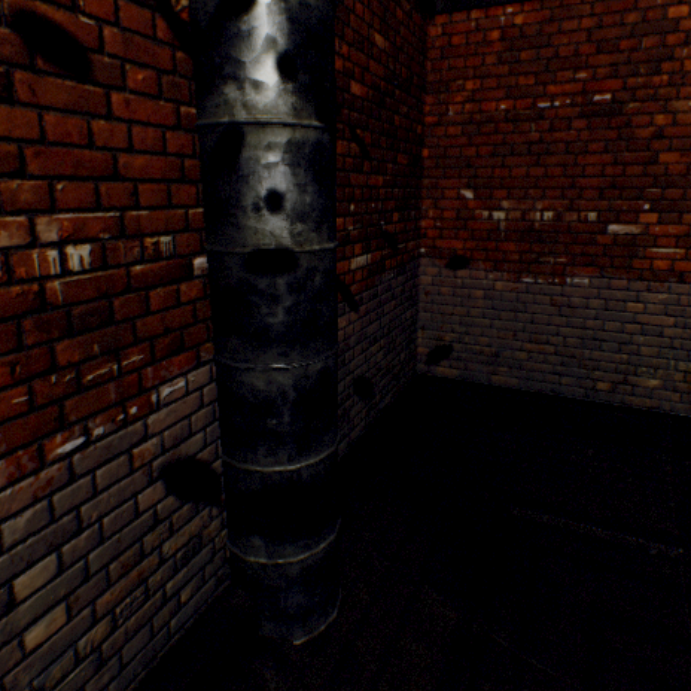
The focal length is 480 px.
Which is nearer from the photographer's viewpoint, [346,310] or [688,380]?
[346,310]

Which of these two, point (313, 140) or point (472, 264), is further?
point (472, 264)

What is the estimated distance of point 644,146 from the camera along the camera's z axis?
3.84 metres

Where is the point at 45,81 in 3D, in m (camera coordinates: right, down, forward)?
(-0.88, -0.78, 1.36)

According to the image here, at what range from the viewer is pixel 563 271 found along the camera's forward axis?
440 cm

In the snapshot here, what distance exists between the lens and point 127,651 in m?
2.02

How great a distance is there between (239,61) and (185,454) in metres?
1.63

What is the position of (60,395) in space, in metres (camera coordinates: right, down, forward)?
(-0.92, 0.15, 1.57)

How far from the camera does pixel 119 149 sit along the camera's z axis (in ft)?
5.29

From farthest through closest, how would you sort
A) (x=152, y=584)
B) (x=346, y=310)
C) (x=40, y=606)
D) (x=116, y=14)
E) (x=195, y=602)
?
(x=346, y=310), (x=195, y=602), (x=152, y=584), (x=40, y=606), (x=116, y=14)

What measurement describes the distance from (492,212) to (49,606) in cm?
431

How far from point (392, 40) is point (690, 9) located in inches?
91.2

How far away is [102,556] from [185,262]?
115cm

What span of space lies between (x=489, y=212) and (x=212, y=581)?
3818 millimetres

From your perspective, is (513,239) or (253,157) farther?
(513,239)

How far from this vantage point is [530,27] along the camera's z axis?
3.93 m

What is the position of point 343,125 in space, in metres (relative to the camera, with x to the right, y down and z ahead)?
(-0.01, -1.45, 3.02)

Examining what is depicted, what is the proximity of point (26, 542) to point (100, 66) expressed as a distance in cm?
153

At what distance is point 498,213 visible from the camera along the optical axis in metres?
4.50

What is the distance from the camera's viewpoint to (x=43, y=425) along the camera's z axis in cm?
154

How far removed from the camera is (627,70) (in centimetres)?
373

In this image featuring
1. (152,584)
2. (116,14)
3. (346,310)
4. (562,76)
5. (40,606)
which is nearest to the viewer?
(116,14)

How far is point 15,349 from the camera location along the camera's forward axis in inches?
56.0
